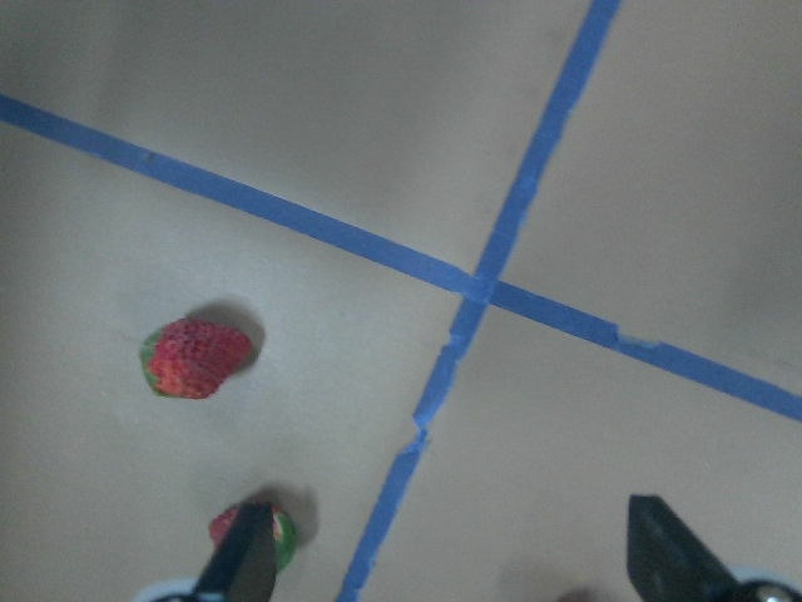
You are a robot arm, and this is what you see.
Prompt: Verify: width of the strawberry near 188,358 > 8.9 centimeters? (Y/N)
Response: N

